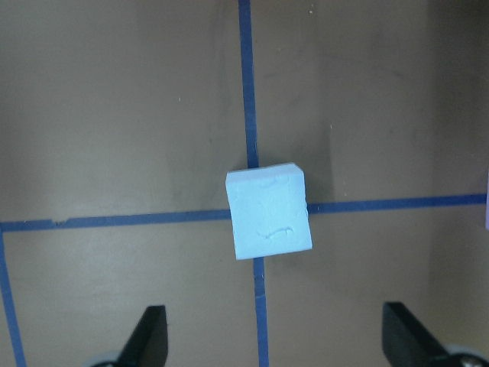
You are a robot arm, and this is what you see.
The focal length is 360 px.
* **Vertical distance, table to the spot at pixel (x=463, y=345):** 0.0 cm
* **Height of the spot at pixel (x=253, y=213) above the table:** 5.8 cm
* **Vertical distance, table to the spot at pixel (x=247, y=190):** 5.8 cm
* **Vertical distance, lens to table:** 31.5 cm
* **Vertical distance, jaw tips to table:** 16.9 cm
